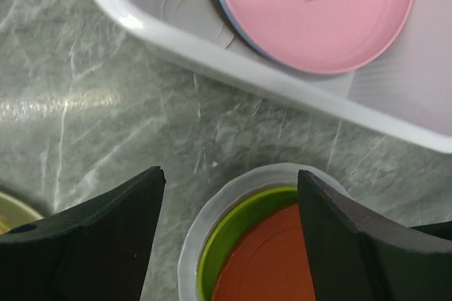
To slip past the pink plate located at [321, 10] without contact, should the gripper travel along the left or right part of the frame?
left
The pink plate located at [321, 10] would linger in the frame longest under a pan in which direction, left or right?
right
